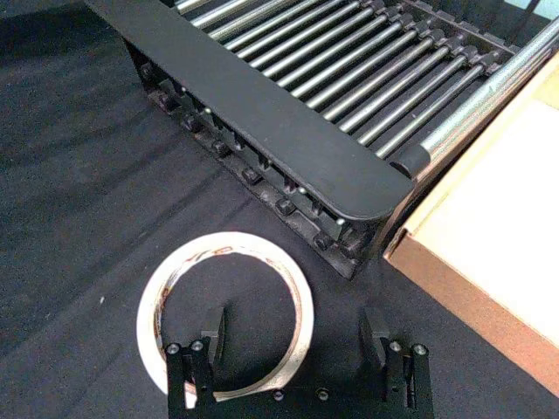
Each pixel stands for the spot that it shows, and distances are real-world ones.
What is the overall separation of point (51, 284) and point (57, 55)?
22.7 centimetres

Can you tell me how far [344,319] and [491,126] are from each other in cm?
14.3

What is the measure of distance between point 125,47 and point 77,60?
0.043m

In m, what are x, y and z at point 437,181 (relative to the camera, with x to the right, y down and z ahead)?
(0.089, -0.019, 0.196)

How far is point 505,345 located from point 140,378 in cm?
18.6

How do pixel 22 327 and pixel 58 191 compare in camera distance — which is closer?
pixel 22 327

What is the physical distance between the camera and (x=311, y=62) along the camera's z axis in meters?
0.277

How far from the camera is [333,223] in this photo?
19.0 centimetres

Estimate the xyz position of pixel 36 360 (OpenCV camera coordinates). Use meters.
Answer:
(-0.127, 0.076, 0.177)

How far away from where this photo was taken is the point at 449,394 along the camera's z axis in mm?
168

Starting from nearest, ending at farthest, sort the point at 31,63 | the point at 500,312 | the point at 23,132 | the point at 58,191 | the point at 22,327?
the point at 500,312 → the point at 22,327 → the point at 58,191 → the point at 23,132 → the point at 31,63

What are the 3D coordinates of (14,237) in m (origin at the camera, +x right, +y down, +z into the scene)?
(-0.168, 0.015, 0.214)

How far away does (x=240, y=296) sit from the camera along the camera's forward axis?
0.639 feet

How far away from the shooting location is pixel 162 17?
18.5 cm

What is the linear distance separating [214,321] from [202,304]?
2.7 centimetres

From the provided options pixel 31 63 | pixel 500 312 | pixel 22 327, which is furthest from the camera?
pixel 31 63

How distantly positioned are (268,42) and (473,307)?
0.254 m

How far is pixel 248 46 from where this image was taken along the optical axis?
0.954 ft

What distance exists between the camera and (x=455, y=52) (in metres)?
0.286

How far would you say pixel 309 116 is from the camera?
0.144 meters

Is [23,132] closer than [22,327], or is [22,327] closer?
[22,327]

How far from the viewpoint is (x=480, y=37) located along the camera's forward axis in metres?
0.283

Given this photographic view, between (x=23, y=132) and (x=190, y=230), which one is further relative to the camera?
(x=23, y=132)
